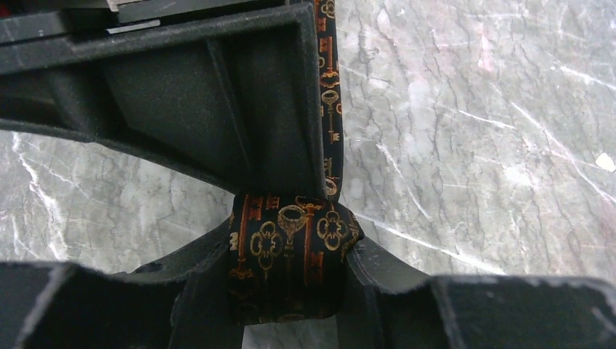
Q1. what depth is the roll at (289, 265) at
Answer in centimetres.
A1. The roll at (289, 265) lies at roughly 8.0cm from the camera.

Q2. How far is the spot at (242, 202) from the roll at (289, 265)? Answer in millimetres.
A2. The actual distance between the spot at (242, 202) and the roll at (289, 265) is close to 36mm.

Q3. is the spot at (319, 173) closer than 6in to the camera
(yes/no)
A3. yes

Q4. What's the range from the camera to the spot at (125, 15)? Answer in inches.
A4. The spot at (125, 15) is at a depth of 3.1in.

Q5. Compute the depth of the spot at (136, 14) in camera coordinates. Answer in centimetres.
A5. The spot at (136, 14) lies at roughly 7.8cm from the camera.

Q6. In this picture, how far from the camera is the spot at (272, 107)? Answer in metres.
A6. The spot at (272, 107) sits 0.090m from the camera.

